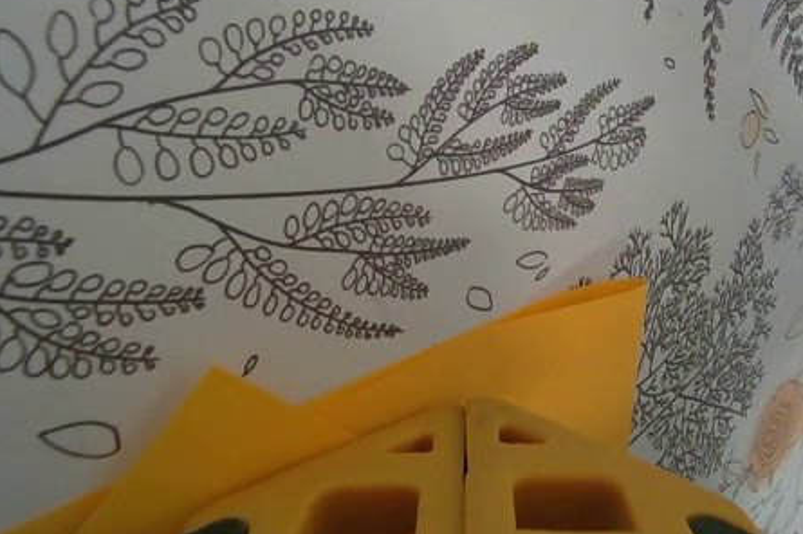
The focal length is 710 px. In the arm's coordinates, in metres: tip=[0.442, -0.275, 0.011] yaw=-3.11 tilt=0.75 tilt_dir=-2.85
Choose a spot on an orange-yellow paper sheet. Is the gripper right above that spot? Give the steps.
Orange-yellow paper sheet: pixel (560, 356)
Spot straight below the gripper: (452, 431)
Error right in the image ≈ 0.020 m
Error up in the image ≈ 0.003 m
Image right, in the arm's axes = (cos(yaw), sin(yaw)) = (cos(-3.11), sin(-3.11)) = (-1.000, -0.032)
Image up, in the arm's axes = (-sin(yaw), cos(yaw)) = (0.032, -1.000)
Move = error right × image right + error up × image up = 0.020 × (-1.000, -0.032) + 0.003 × (0.032, -1.000) = (-0.020, -0.004) m
Goal = tip + move = (0.442, -0.275) + (-0.020, -0.004) = (0.422, -0.279) m
Distance to move = √((-0.020)² + (-0.004)²) = 0.02040 m
Lined up (within 0.02 m)? 0.02040 ≥ 0.02, so no
